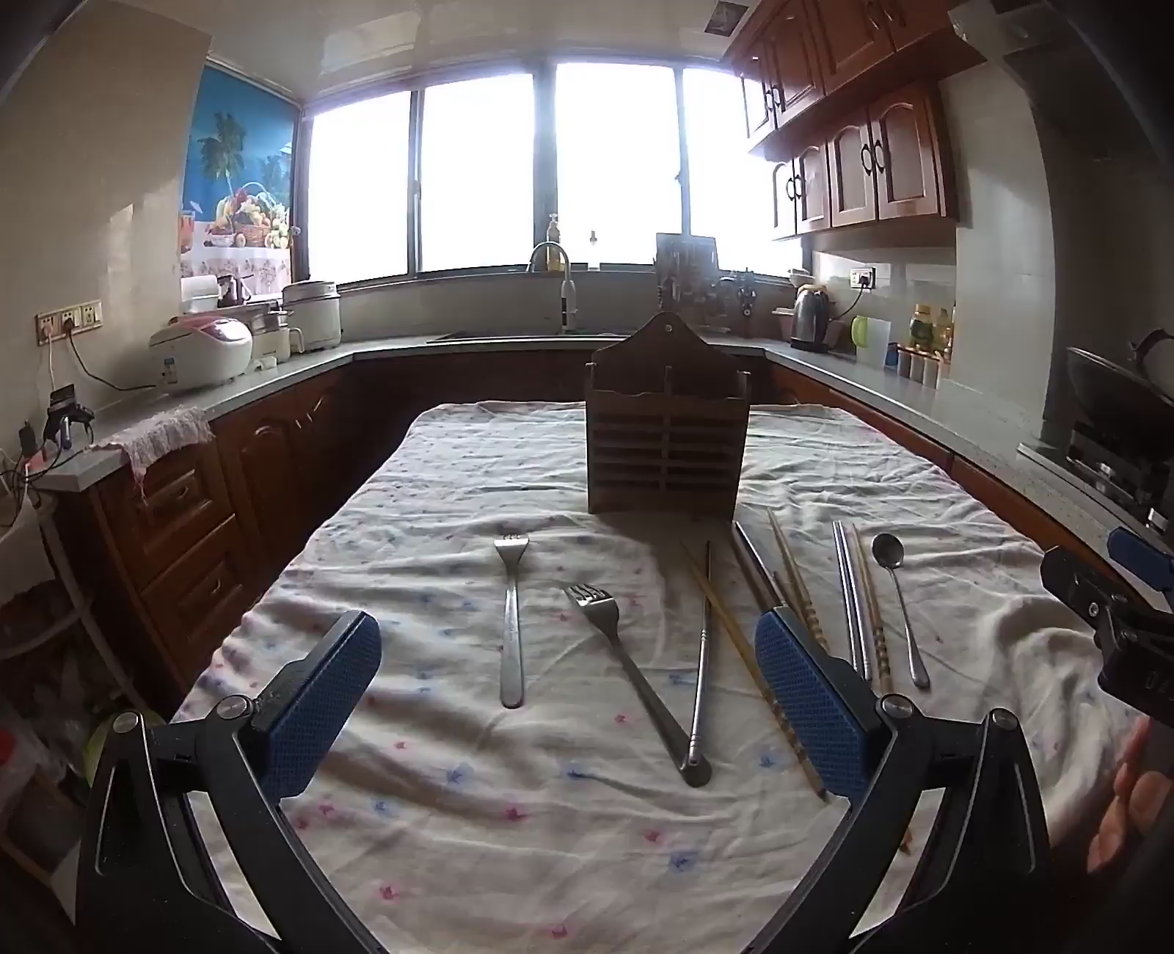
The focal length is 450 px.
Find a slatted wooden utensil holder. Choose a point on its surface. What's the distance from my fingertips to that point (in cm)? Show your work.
Where the fingertips would meet: at (563, 599), depth ≈ 13.1 cm
Slatted wooden utensil holder: at (666, 398), depth ≈ 37.6 cm
Ahead = object depth - fingertip depth = 37.6 - 13.1 = 24.5 cm
Right of the fingertips ≈ 8.7 cm
Down from the fingertips ≈ -10.5 cm
Total distance = √(ahead² + right² + down²) = √(24.5² + 8.7² + (-10.5)²) = 28.0 cm
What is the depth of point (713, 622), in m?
0.280
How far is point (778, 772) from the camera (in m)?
0.169
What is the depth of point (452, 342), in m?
1.454
